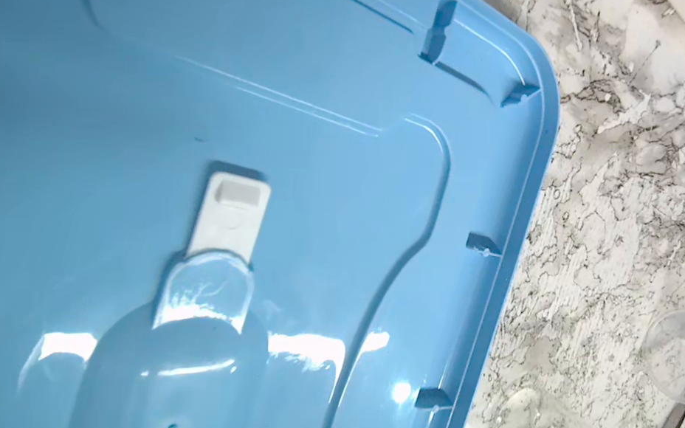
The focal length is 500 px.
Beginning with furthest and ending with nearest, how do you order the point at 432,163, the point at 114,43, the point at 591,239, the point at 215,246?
the point at 591,239 > the point at 432,163 > the point at 215,246 > the point at 114,43

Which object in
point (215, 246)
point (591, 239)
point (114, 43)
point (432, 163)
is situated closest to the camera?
point (114, 43)

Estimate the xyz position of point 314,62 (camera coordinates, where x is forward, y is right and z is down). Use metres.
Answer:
(0.178, -0.007, -0.048)

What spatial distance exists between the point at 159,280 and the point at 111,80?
0.057 meters

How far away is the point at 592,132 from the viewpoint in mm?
245

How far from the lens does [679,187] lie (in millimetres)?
290

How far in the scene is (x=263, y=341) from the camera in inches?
7.86

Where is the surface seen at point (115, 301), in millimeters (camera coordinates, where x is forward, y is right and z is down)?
(178, -64, 24)

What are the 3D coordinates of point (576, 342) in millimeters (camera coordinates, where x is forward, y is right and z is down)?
(288, 146, 77)

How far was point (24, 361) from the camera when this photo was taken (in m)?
0.175

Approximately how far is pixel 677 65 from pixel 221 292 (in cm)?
27.2

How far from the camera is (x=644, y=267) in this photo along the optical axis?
29.6 cm

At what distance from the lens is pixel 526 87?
21.1 centimetres

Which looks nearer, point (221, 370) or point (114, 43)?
point (114, 43)

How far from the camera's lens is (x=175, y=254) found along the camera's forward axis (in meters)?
0.181

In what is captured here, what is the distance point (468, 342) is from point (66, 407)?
15.0 cm

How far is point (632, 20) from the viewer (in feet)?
0.769

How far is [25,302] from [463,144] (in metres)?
0.148

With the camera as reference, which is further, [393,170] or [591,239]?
[591,239]

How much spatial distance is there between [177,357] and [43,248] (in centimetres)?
5.0

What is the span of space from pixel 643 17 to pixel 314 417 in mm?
249

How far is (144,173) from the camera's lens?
0.561ft

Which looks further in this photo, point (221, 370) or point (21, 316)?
point (221, 370)
